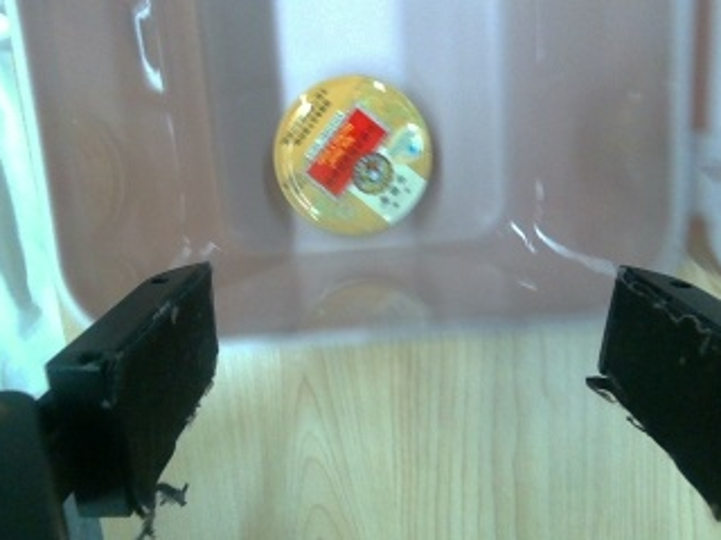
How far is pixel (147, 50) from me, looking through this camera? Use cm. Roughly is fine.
It's roughly 24 cm from the lens.

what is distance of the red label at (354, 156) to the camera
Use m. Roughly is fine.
That's 0.24 m.

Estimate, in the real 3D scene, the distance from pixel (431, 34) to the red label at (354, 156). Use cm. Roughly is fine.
I'd say 7 cm.

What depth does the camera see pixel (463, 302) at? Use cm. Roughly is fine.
Approximately 26 cm.

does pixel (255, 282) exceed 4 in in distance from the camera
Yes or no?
Yes

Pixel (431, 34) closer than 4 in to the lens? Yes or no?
No

